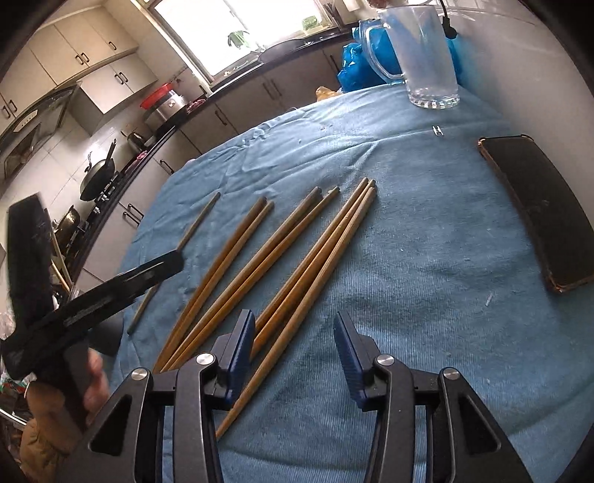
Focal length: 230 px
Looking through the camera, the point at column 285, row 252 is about 7.5 inches away.
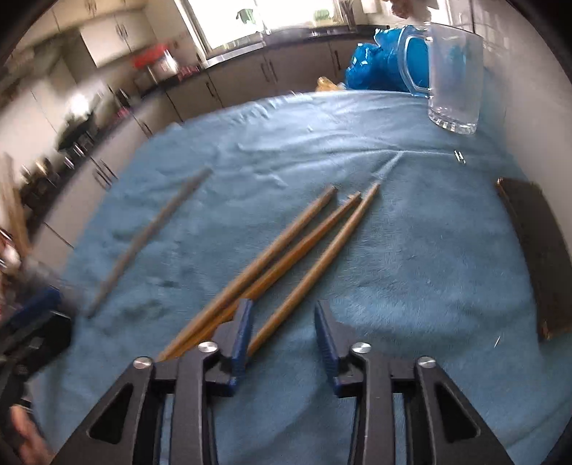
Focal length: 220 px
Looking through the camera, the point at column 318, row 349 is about 4.6 inches away.
